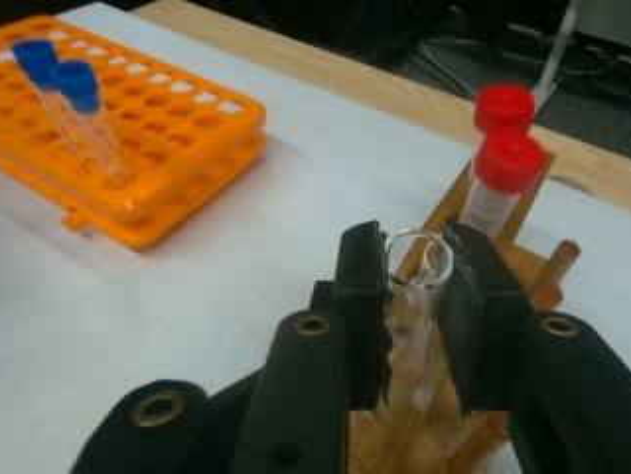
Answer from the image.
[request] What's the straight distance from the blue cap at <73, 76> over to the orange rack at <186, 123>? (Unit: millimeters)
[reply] Approx. 89 mm.
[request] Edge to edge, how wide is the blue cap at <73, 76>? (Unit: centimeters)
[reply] Approx. 1.5 cm.
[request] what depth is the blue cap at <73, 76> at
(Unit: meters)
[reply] Approx. 0.186 m.
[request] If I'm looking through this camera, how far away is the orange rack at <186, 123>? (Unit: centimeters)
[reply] Approx. 27.3 cm.
